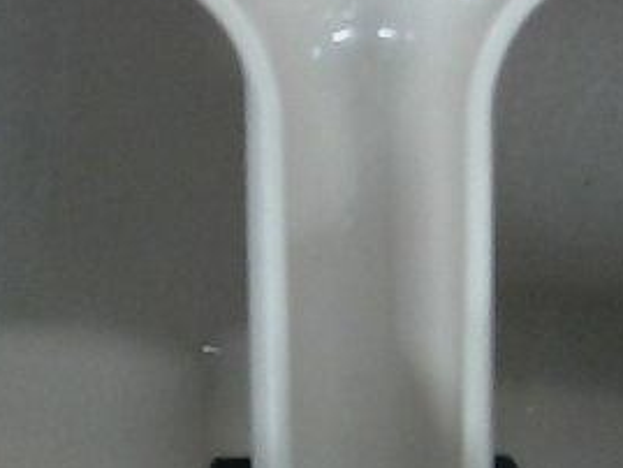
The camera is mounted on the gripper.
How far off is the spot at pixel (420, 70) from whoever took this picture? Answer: 14.7 centimetres.
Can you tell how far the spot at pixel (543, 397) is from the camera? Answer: 21.3 centimetres.
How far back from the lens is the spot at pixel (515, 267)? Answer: 20.9 centimetres.
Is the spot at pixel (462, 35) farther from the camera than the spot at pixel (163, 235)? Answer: No.
